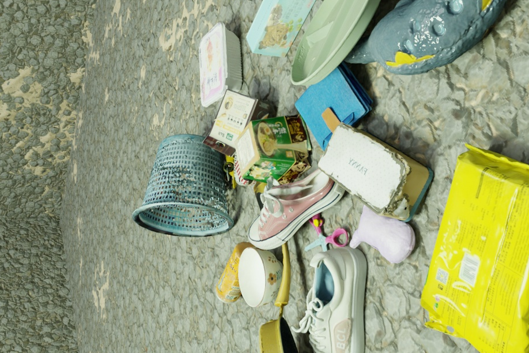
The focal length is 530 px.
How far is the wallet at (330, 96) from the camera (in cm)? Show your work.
Endpoints: (306, 124), (361, 84)
Real span ~ 11.0 cm
Span in pixels = sqrt((361 - 306)**2 + (124 - 84)**2) = 68 px
Depth = focal length * real span / span in pixels = 530 * 11.0 / 68 = 85.7 cm
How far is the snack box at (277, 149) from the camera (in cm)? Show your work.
Endpoints: (235, 149), (311, 149)
Real span ~ 14.2 cm
Span in pixels = 311 - 235 = 76 px
Depth = focal length * real span / span in pixels = 530 * 14.2 / 76 = 99.0 cm
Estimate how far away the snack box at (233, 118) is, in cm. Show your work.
Endpoints: (250, 97), (222, 153)
Real span ~ 12.8 cm
Span in pixels = sqrt((250 - 222)**2 + (153 - 97)**2) = 63 px
Depth = focal length * real span / span in pixels = 530 * 12.8 / 63 = 107.7 cm
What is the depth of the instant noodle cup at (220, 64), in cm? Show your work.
Endpoints: (218, 22), (221, 98)
Real span ~ 17.9 cm
Span in pixels = sqrt((221 - 218)**2 + (98 - 22)**2) = 76 px
Depth = focal length * real span / span in pixels = 530 * 17.9 / 76 = 124.8 cm
